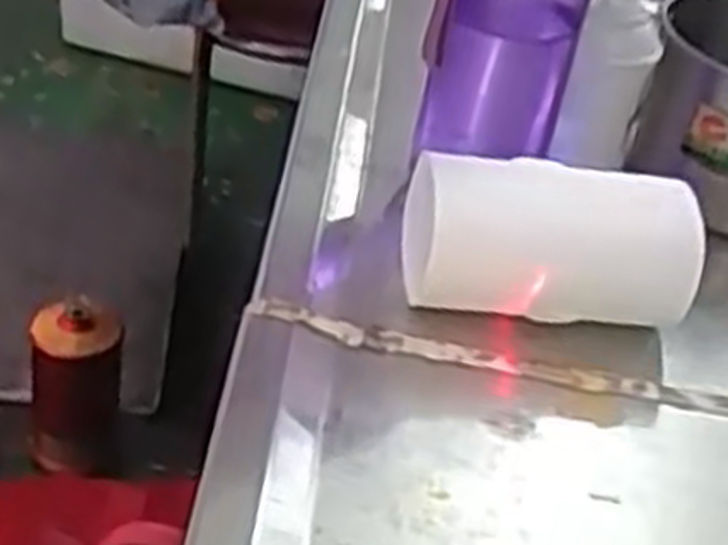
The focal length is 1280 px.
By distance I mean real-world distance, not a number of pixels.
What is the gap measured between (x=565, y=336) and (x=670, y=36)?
18.7 cm

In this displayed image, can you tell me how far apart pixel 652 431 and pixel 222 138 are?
1.564 metres

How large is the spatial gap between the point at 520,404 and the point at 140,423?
882 mm

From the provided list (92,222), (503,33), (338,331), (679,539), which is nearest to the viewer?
(679,539)

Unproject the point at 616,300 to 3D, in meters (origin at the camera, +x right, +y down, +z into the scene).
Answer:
(0.117, 0.014, 0.606)

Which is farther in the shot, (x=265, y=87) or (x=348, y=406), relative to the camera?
(x=265, y=87)

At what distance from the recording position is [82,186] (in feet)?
5.774

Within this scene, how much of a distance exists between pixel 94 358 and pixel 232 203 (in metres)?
0.760

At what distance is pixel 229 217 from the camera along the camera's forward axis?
192.1 cm

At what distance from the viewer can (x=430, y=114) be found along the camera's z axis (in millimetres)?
699

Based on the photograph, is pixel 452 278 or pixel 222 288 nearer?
pixel 452 278

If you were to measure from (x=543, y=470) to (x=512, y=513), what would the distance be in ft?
0.112

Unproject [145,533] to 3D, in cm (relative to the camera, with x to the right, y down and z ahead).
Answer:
(-15.1, 18.0, 86.9)

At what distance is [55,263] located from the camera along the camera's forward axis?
62.69 inches

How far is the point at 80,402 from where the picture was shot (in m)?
1.237

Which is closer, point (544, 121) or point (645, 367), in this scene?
point (645, 367)

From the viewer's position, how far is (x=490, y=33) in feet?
2.104

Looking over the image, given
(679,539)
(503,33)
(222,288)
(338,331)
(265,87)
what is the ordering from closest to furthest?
1. (679,539)
2. (338,331)
3. (503,33)
4. (222,288)
5. (265,87)

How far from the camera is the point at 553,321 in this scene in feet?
1.994

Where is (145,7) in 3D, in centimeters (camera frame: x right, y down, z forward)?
(-24.2, -29.2, 144.1)

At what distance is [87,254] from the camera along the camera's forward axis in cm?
157.0

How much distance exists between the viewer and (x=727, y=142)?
27.16 inches

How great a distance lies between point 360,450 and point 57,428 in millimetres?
778
